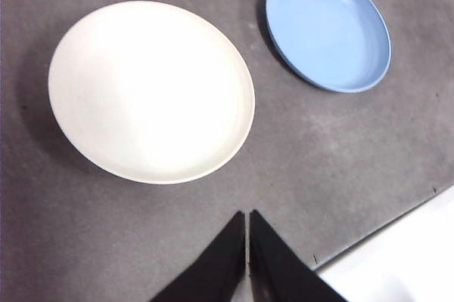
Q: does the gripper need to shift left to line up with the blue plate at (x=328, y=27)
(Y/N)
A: N.
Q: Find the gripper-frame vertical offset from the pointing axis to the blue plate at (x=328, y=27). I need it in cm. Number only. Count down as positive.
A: -4.7
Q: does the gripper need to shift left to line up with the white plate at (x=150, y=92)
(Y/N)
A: Y.
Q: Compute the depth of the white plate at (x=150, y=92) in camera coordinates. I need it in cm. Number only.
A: 36.9
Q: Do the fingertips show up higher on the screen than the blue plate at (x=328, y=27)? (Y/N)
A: N.
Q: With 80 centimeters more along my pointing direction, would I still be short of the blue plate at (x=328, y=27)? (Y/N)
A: N.
